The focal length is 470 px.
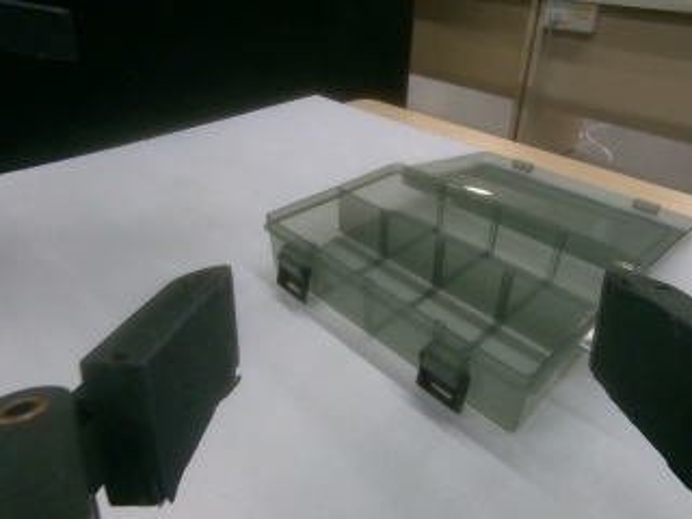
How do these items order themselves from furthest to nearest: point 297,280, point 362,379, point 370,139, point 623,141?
point 623,141, point 370,139, point 297,280, point 362,379

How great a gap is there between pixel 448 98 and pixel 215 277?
8.866 ft

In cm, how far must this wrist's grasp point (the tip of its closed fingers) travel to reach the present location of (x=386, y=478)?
12.8

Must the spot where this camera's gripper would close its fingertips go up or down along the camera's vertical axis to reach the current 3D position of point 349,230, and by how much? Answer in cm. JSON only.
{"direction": "up", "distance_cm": 2.9}

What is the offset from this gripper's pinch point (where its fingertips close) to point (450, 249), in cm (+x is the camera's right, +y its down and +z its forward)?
(4.9, -1.2, 17.2)

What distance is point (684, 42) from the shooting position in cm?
116.3

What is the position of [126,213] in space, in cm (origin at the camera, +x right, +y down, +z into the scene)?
(-18.6, -3.9, 40.8)

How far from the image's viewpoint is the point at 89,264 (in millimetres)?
345

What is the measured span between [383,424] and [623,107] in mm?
1491

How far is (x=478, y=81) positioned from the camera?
5.976ft

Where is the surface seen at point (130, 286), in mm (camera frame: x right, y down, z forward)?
(-144, 18, 324)

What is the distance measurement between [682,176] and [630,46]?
897 mm

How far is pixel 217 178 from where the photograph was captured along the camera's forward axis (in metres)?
0.462

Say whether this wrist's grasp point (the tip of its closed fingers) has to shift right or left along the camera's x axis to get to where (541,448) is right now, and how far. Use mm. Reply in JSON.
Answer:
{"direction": "right", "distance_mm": 76}

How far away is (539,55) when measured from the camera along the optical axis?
1.540 metres

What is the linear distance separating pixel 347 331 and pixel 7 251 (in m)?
0.269

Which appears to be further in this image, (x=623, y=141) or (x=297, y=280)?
(x=623, y=141)

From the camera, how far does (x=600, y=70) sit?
54.27 inches

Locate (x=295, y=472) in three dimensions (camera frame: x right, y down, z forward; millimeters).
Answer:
(-22, 94, 208)

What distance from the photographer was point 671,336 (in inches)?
2.87

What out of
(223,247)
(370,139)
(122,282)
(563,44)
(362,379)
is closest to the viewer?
(362,379)

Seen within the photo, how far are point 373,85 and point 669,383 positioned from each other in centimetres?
130.0

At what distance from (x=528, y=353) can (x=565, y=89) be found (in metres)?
1.518

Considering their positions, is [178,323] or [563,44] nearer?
[178,323]

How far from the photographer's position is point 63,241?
37.3cm

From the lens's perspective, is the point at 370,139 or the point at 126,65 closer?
the point at 370,139

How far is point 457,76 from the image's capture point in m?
1.894
